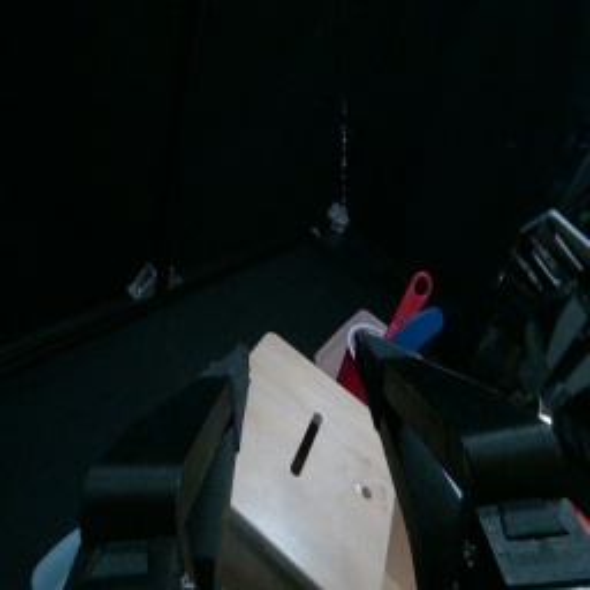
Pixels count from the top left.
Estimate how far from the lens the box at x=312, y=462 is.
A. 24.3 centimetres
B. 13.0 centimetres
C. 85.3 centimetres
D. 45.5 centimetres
A.
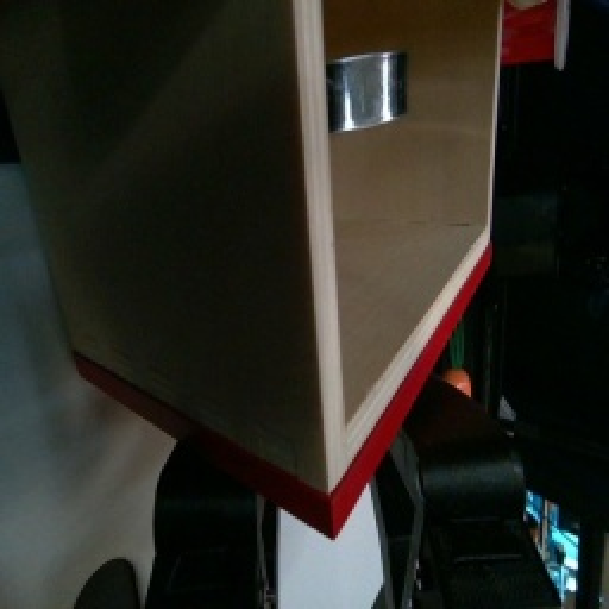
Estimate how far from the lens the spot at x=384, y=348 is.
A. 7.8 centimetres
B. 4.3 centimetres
A.
